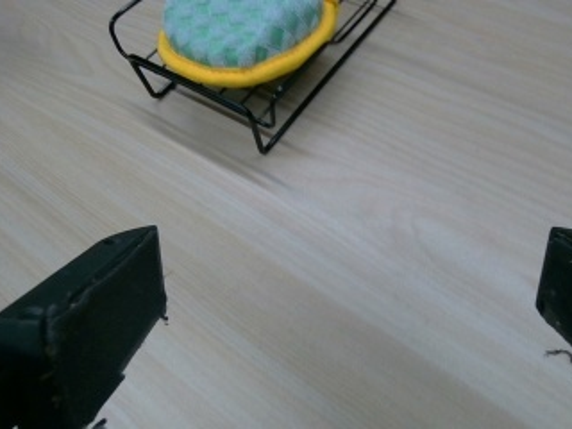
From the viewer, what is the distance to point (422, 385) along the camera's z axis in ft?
0.628

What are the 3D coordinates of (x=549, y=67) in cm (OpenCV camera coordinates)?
(19.8, -11.1, 27.5)

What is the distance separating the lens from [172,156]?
28.4 cm

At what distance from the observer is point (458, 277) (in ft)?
0.699

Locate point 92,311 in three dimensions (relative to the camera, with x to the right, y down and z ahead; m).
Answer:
(-0.032, 0.016, 0.068)

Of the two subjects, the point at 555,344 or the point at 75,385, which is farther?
the point at 555,344

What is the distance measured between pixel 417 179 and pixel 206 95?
15.0 centimetres

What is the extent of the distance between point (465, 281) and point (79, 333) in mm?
200

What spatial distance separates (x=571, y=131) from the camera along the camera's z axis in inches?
9.73

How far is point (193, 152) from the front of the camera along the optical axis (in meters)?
0.283

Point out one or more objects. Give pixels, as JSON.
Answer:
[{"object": "rack", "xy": [261, 111]}]

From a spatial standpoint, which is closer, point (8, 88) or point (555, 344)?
point (555, 344)

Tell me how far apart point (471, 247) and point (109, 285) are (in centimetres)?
20.4

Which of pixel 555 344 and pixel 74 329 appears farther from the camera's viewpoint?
pixel 555 344

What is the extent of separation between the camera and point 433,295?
0.211 metres

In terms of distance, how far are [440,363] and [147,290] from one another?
0.167 m

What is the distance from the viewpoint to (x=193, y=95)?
12.19 inches

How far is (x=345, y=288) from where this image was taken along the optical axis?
0.723 feet
